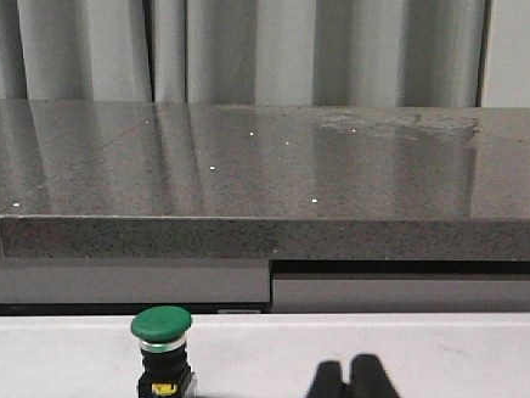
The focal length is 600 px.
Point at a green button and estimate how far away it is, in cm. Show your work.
Position in the image: (161, 323)
Edge pixels: (131, 324), (190, 324)
Apparent span = 190 − 131 = 59 px
Physical span ≈ 3.7 cm
Depth = focal length × physical span ÷ apparent span = 600 × 3.7 ÷ 59 = 37.6 cm
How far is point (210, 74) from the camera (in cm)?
112.8
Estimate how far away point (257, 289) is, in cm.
56.0
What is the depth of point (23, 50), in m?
1.09
